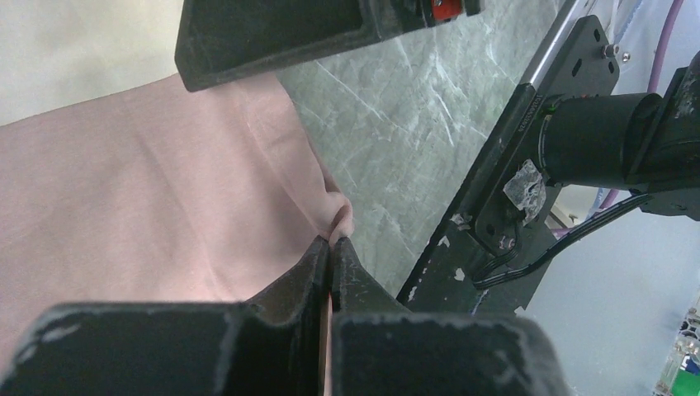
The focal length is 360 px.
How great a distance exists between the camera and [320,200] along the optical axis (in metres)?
0.148

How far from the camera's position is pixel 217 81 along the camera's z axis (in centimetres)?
11.5

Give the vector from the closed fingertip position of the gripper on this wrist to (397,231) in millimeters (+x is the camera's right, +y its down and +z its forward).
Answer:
(36, 2, 72)

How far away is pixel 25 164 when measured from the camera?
12.9cm

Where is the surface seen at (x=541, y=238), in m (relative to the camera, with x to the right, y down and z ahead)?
(0.158, 0.032, 0.290)

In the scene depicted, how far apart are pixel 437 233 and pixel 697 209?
0.136 metres

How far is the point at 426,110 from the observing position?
0.715 feet

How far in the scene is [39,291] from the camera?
0.137 metres

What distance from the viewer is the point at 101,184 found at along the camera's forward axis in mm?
141

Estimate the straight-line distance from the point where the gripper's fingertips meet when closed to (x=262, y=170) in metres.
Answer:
0.049

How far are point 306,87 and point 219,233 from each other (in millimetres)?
83

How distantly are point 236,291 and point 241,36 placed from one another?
0.382 feet

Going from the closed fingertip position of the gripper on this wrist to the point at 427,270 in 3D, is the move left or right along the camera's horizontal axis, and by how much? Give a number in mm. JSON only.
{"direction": "right", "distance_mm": 58}

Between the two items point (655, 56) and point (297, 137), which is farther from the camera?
point (655, 56)

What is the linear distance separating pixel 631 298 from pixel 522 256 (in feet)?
0.798

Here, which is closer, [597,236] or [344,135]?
[344,135]

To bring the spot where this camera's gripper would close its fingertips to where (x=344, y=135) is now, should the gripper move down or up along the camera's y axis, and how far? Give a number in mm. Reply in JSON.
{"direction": "up", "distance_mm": 52}

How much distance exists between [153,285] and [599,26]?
35.9 centimetres

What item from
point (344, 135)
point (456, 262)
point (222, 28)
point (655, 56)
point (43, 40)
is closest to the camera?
point (222, 28)

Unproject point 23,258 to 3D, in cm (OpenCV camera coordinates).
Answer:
(-12.3, 2.2, 13.3)

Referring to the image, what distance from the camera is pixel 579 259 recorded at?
333mm

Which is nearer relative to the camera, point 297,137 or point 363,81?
point 297,137

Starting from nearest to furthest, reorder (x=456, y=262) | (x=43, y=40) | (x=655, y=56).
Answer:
(x=43, y=40), (x=456, y=262), (x=655, y=56)

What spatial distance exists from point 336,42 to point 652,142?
0.199 meters

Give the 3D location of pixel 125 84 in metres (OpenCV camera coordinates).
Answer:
(-0.089, -0.046, 0.141)

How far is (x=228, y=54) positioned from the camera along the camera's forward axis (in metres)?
0.108

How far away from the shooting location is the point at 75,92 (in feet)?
0.438
